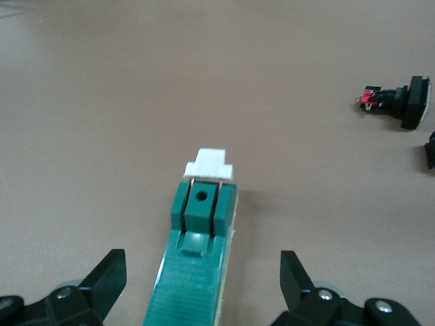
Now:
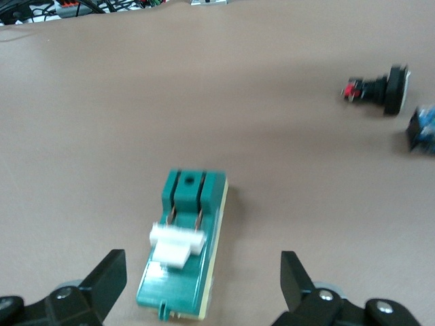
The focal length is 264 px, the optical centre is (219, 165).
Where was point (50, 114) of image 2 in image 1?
[45, 105]
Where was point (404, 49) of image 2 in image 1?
[421, 56]
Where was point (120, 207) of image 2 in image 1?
[122, 214]
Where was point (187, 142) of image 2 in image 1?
[194, 145]
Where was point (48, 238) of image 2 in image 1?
[43, 246]
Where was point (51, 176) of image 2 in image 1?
[46, 176]
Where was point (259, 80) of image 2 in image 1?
[270, 80]
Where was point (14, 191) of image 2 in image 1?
[5, 190]
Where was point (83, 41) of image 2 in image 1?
[81, 24]
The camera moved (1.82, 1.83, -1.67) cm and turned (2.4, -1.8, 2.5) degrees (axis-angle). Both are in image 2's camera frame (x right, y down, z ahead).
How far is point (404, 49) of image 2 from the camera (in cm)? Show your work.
In image 1: (421, 56)
Lens distortion: small
Without the rotation = (421, 56) rotated by (-2.4, 1.8, -2.5) degrees = (426, 57)
Disparity in x = 426 − 404 = 22 px
Pixels from centre = 426 − 219 = 207 px
Depth = (focal length × move right − pixels from centre × move ahead) ÷ disparity = (264 × 1.82 − 207 × (-1.67)) ÷ 22 = (480.48 − (-345.69)) ÷ 22 = 826.17 ÷ 22 = 37.6 cm
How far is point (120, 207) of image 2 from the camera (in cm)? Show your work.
In image 1: (122, 214)
Lens distortion: small
Without the rotation = (122, 214) rotated by (-2.4, 1.8, -2.5) degrees = (133, 229)
Disparity in y = 229 − 207 = 22 px
Pixels from centre = 229 − 165 = 64 px
Depth = (focal length × move down − pixels from centre × move ahead) ÷ disparity = (264 × 1.83 − 64 × (-1.67)) ÷ 22 = (483.12 − (-106.88)) ÷ 22 = 590 ÷ 22 = 26.8 cm
